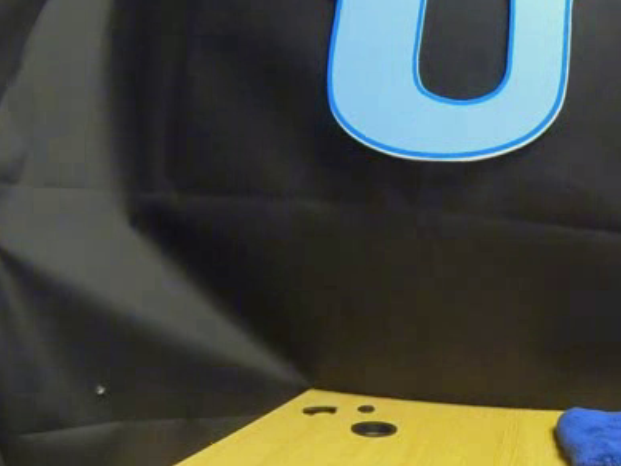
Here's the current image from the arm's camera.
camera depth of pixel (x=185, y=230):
71 centimetres
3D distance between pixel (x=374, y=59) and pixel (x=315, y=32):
9 centimetres
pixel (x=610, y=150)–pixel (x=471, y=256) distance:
23 centimetres
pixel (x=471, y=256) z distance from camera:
61 centimetres
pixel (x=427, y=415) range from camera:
63 centimetres
